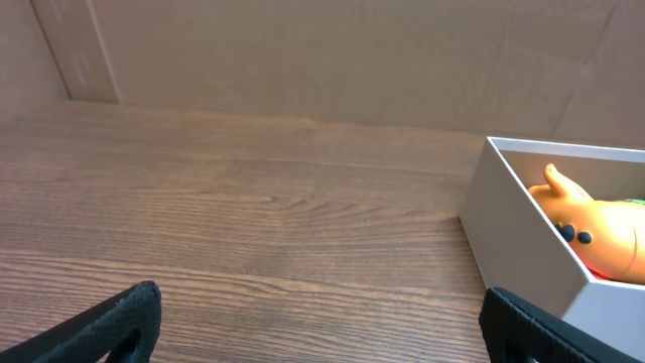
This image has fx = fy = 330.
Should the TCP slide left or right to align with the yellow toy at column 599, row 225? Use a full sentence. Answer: Relative to the end effector, the yellow toy at column 599, row 225 falls on the right.
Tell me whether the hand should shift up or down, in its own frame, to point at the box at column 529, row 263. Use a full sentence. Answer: In the end effector's frame, pointing straight at the box at column 529, row 263 requires the gripper to move down.
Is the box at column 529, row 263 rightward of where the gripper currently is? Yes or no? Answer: yes
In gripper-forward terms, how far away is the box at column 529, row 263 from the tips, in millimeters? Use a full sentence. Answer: Ignoring sideways offset, the box at column 529, row 263 is ahead of the fingertips along the approach axis by 114 millimetres.
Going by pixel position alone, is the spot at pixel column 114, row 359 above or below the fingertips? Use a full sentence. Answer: The spot at pixel column 114, row 359 appears below the fingertips in the image.
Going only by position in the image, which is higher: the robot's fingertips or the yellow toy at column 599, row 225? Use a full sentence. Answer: In the image, the yellow toy at column 599, row 225 appears higher than the robot's fingertips.
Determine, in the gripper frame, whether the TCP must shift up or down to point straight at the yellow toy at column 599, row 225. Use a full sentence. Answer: For pointing at the yellow toy at column 599, row 225, the required vertical shift in the gripper frame is down.
